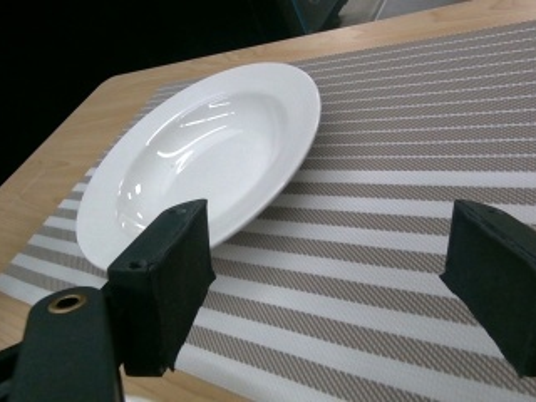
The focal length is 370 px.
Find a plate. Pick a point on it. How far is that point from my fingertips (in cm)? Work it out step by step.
Where the fingertips would meet: pixel (327, 222), depth ≈ 11.2 cm
Plate: pixel (205, 154), depth ≈ 32.7 cm
Ahead = object depth - fingertip depth = 32.7 - 11.2 = 21.5 cm
Right of the fingertips ≈ -9.3 cm
Down from the fingertips ≈ -4.8 cm
Straight-line distance = √(ahead² + right² + down²) = √(21.5² + (-9.3)² + (-4.8)²) = 23.9 cm
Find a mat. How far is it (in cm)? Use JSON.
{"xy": [464, 143], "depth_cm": 22.6}
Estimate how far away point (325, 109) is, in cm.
30.6
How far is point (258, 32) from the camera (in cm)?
153.2
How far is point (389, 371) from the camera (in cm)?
16.3
